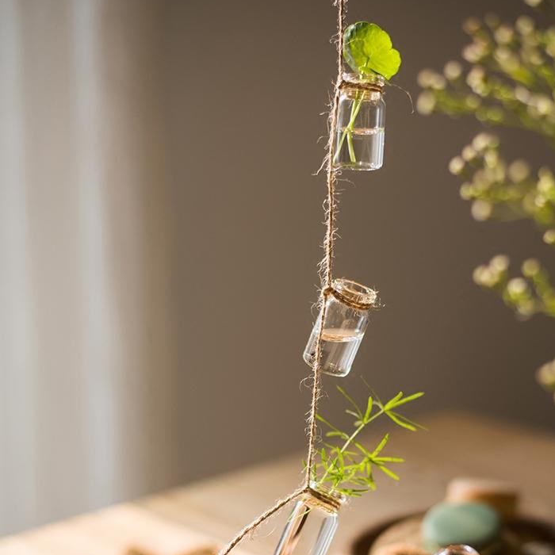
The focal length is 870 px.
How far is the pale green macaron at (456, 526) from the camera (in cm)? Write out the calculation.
Edges: (421, 527), (501, 525)
Real size ≈ 7.2 cm
Size in pixels = √((501 − 421)² + (527 − 525)²) = 80 px
Distance from the camera = focal length × real size ÷ size in pixels = 870 × 7.2 ÷ 80 = 78.3 cm
